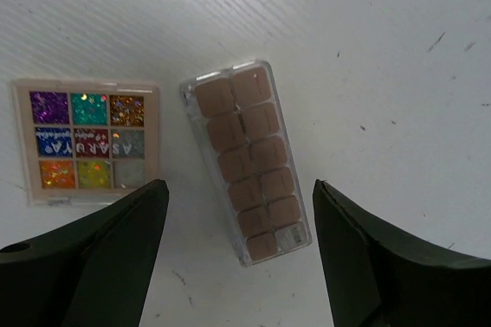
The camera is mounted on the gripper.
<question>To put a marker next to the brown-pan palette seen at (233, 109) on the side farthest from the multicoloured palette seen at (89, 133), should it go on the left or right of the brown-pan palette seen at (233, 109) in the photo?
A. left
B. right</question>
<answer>B.</answer>
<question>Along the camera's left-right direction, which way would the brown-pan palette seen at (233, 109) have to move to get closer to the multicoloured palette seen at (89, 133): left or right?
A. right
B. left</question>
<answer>B.</answer>
